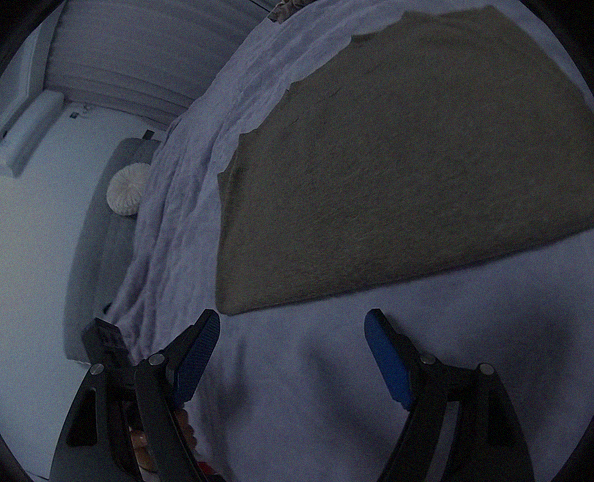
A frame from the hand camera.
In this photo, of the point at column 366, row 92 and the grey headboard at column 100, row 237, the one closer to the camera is the point at column 366, row 92.
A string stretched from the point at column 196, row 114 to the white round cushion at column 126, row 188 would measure 60.3 centimeters.
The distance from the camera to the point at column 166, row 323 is 52.1 centimeters.
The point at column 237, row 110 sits 42.0 centimeters from the camera.
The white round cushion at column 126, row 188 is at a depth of 106.9 centimeters.
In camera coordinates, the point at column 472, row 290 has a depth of 8.5 centimeters.
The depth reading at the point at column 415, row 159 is 11.2 centimeters.
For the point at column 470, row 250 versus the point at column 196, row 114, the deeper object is the point at column 196, row 114.
